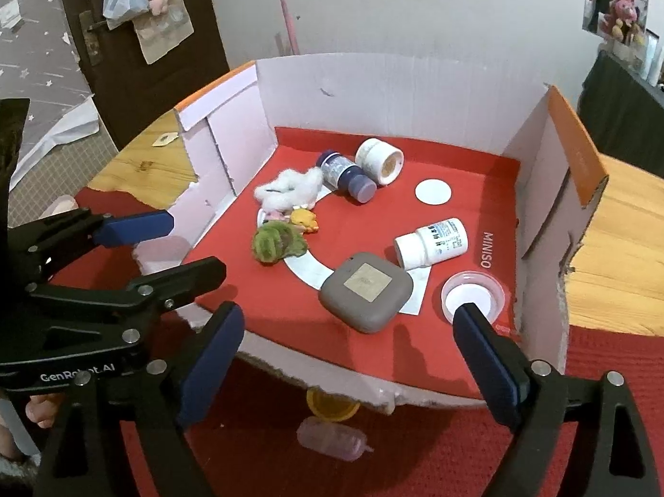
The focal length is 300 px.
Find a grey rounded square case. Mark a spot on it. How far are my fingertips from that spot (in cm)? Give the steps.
Where the fingertips would meet: at (348, 307), depth ≈ 12.9 cm
Grey rounded square case: at (365, 290), depth ≈ 16.9 cm
Forward = object depth - fingertip depth = 16.9 - 12.9 = 4.0 cm
Right of the fingertips ≈ 1.1 cm
Down from the fingertips ≈ 0.1 cm
Total distance = √(forward² + right² + down²) = √(4.0² + 1.1² + 0.1²) = 4.1 cm
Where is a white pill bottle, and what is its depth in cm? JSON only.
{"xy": [429, 242], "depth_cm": 18.4}
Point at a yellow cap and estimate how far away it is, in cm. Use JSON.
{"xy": [332, 406], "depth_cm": 13.9}
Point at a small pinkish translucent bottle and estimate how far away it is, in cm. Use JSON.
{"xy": [332, 438], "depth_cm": 11.4}
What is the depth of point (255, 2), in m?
1.046
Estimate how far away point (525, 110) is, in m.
0.189
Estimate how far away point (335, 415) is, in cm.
13.4
